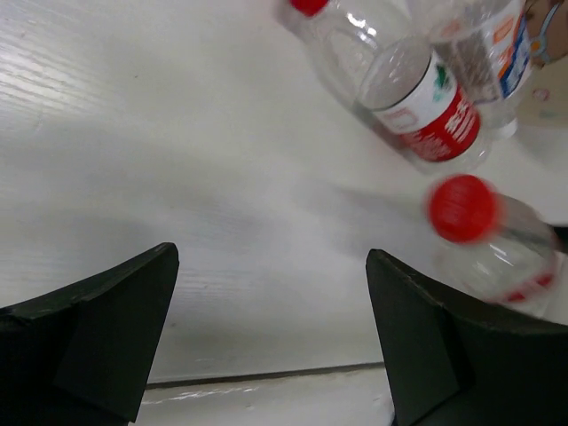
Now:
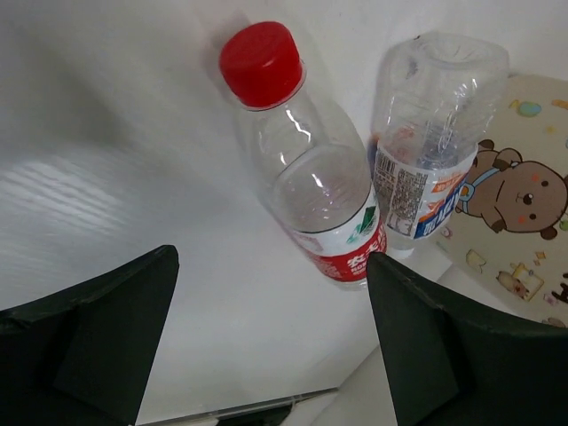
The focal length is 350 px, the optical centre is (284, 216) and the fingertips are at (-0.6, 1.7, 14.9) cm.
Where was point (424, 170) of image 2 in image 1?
[476, 28]
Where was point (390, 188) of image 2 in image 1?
[457, 68]
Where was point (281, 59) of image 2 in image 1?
out of view
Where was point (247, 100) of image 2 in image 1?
[308, 12]
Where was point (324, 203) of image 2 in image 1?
[392, 65]
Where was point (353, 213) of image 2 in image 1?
[424, 69]
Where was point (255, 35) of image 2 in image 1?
out of view
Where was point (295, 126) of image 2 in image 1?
[348, 18]
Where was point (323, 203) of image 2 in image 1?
[392, 65]
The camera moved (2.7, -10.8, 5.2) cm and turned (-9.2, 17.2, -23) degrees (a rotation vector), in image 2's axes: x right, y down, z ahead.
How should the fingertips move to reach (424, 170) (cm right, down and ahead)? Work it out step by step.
In image 1: (476, 28)
Lens distortion: small
Without the rotation = (476, 28) rotated by (9.2, -17.2, 23) degrees = (430, 51)
Parallax in y = 51 - 170 = -119 px
Pixels from centre = 51 - 216 = -165 px
Depth = (focal length * move down - pixels from centre * move ahead) / parallax = (350 * (-10.8) - (-165) * 5.2) / (-119) = (-3780 - (-858)) / (-119) = -2922 / (-119) = 24.6 cm
Right of the camera = (x - centre x) * depth / focal length = (424 - 284) * 24.6 / 350 = 9.8 cm
Down from the camera = (y - centre y) * depth / focal length = (170 - 216) * 24.6 / 350 = -3.2 cm
Offset = (right, down, depth) - fingertips = (9.8, -3.2, 24.6) - (-0.6, 1.7, 14.9) = (10.4, -4.9, 9.7) cm
Is that point where the fingertips would close? no
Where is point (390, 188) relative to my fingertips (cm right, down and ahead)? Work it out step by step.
In image 1: (457, 68)
Lens distortion: small
Without the rotation = (457, 68) rotated by (9.2, -17.2, 23) degrees = (400, 78)
Parallax in y = 78 - 188 = -110 px
Pixels from centre = 78 - 216 = -138 px
Depth = (focal length * move down - pixels from centre * move ahead) / parallax = (350 * (-10.8) - (-138) * 5.2) / (-110) = (-3780 - (-717.6)) / (-110) = -3062.4 / (-110) = 27.8 cm
Right of the camera = (x - centre x) * depth / focal length = (390 - 284) * 27.8 / 350 = 8.4 cm
Down from the camera = (y - centre y) * depth / focal length = (188 - 216) * 27.8 / 350 = -2.2 cm
Offset = (right, down, depth) - fingertips = (8.4, -2.2, 27.8) - (-0.6, 1.7, 14.9) = (9.0, -3.9, 12.9) cm
Is that point where the fingertips would close? no
